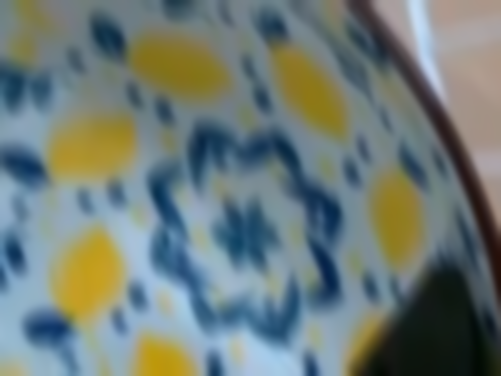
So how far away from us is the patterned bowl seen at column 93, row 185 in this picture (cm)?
15.7 centimeters
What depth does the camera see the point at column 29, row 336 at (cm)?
15.7 centimeters
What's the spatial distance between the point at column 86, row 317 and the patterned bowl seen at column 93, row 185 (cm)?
2.6 centimeters
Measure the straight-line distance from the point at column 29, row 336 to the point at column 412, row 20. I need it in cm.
19.5 centimeters
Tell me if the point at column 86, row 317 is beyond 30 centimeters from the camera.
no
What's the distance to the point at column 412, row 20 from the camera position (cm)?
29.2 centimeters
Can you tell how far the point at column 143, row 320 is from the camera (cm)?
15.6 centimeters
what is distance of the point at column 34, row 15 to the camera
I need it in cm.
13.9 centimeters
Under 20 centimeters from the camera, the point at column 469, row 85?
no
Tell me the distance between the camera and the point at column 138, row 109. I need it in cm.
15.0 centimeters
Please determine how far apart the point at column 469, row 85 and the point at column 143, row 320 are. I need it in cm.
17.9 centimeters
